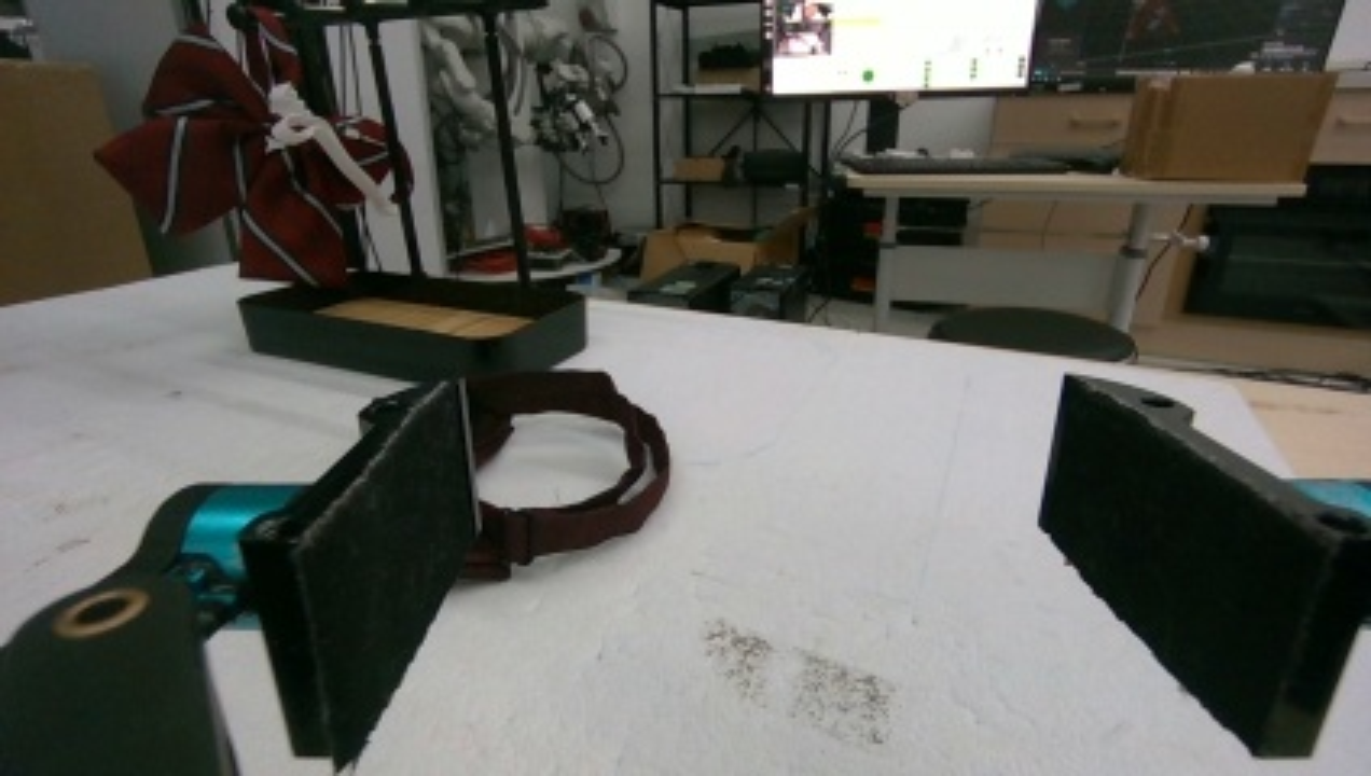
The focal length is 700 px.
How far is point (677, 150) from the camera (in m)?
3.48
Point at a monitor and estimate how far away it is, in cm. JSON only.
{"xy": [845, 46], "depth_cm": 161.5}
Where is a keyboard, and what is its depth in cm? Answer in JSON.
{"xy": [874, 166], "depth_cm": 144.2}
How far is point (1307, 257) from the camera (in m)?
2.23
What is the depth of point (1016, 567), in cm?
22.6
